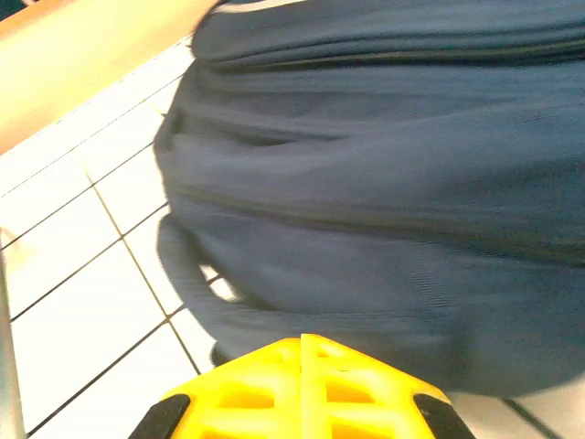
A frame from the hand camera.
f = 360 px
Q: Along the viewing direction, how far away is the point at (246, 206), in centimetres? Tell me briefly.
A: The range from the camera to the point at (246, 206) is 17.4cm.
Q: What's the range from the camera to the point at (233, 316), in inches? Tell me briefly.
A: From the lens, the point at (233, 316) is about 6.5in away.
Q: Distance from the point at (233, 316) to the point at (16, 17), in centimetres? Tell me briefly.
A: The point at (16, 17) and the point at (233, 316) are 51.9cm apart.
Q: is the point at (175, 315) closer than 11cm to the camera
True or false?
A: False.
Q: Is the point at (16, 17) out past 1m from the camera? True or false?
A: False.
